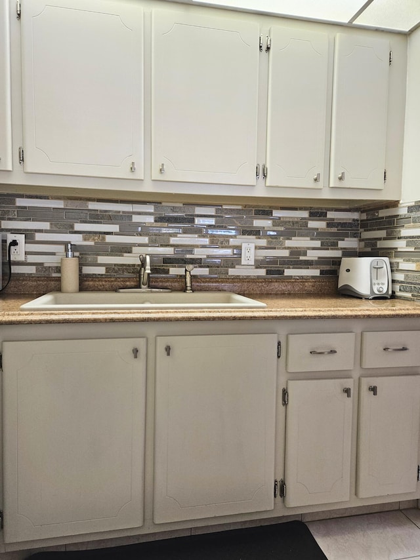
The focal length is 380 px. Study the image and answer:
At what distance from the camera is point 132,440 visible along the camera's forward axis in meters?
1.41

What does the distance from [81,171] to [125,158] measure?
197 mm

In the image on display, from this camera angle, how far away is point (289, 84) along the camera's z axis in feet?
5.83

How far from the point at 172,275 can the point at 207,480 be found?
100 cm

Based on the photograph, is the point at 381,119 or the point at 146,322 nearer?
the point at 146,322

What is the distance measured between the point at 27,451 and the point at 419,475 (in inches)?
64.1

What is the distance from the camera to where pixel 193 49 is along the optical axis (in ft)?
5.49

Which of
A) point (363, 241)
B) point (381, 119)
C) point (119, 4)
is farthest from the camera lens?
point (363, 241)

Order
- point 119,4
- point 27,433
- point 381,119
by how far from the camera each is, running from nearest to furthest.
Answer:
point 27,433 < point 119,4 < point 381,119

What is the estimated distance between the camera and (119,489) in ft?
4.59

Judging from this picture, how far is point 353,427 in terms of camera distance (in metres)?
1.59

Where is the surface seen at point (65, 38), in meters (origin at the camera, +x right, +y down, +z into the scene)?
(-0.60, -1.01, 1.57)

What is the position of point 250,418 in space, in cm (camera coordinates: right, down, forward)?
(16, 55, 149)

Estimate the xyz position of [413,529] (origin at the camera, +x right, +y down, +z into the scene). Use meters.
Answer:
(0.89, 1.08, 1.64)

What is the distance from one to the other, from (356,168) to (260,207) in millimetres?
521

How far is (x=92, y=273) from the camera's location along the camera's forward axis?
196 centimetres

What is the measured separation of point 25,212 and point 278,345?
4.52 feet

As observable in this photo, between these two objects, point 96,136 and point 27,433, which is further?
point 96,136

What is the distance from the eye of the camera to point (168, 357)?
141 centimetres

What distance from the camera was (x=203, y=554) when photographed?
1.43m

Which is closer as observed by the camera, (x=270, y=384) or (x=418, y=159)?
(x=270, y=384)

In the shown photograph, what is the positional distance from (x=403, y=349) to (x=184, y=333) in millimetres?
948

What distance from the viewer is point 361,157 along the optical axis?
188 centimetres
